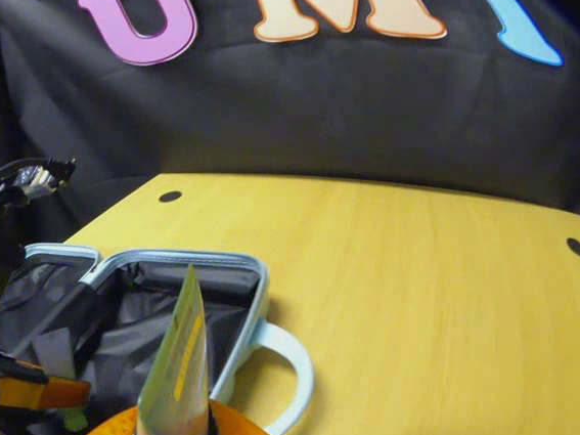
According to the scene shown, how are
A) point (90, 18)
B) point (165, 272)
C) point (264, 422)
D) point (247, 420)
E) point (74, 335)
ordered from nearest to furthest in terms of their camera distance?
1. point (247, 420)
2. point (264, 422)
3. point (74, 335)
4. point (165, 272)
5. point (90, 18)

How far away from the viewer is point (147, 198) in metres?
0.75

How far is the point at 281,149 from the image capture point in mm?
707

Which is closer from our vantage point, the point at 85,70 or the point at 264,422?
the point at 264,422

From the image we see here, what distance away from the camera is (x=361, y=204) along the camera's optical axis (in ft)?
2.10

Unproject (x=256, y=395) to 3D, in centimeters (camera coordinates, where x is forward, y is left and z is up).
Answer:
(29.8, 2.2, -20.8)

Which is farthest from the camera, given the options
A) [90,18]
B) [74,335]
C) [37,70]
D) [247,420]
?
[37,70]

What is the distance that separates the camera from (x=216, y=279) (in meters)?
0.40

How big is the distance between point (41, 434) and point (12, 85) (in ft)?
3.32

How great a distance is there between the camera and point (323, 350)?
0.35 m

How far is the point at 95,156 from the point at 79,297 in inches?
23.77

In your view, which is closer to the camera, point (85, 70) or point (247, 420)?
point (247, 420)

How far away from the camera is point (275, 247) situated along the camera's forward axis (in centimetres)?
53.5

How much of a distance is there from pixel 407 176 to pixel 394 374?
19.16 inches

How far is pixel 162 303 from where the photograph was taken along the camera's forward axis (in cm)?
42.1

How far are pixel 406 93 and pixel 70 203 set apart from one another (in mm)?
980

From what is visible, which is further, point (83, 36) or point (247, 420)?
point (83, 36)

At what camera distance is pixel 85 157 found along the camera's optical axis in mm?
785

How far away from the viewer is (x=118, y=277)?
1.399ft

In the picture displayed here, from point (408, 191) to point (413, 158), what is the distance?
0.264 ft

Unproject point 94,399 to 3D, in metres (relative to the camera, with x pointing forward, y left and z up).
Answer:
(0.266, 0.204, -0.234)

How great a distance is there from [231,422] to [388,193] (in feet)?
2.06

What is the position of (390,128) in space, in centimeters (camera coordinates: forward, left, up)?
(63.4, -21.7, 20.4)
